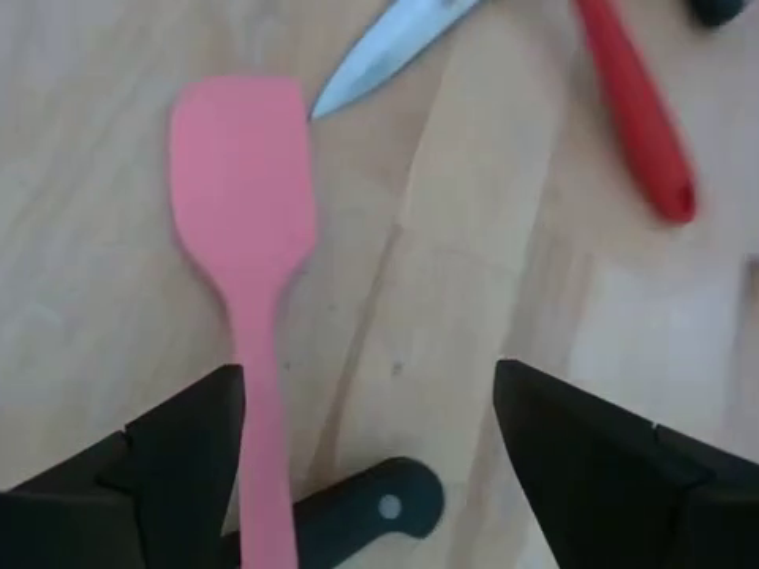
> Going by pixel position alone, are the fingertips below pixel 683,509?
no
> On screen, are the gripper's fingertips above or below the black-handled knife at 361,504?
above
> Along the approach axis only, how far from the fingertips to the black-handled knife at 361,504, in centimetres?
0.6cm
